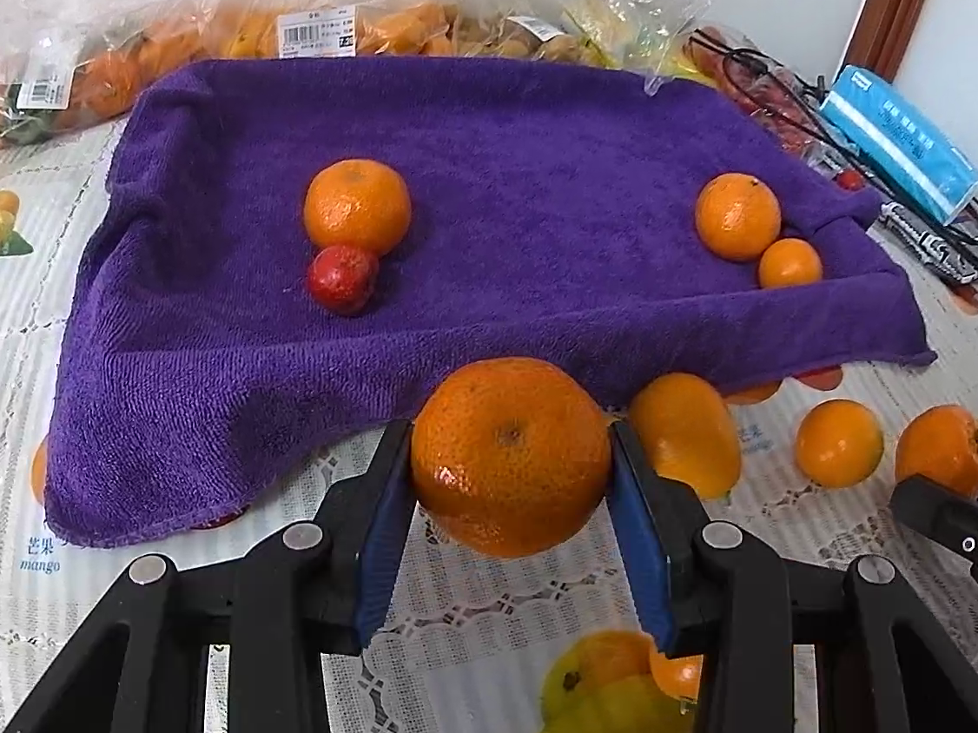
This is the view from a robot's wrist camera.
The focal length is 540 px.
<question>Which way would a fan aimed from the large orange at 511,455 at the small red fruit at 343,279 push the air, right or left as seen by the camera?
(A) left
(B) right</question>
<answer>A</answer>
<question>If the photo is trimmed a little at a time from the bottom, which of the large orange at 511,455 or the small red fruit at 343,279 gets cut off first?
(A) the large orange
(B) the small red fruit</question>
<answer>A</answer>
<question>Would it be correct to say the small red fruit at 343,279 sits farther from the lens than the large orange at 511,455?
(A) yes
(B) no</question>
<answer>A</answer>
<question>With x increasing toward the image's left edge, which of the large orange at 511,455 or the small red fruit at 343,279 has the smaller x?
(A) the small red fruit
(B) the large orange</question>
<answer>B</answer>
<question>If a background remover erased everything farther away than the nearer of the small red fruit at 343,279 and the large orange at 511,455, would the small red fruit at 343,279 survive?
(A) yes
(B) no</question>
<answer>B</answer>
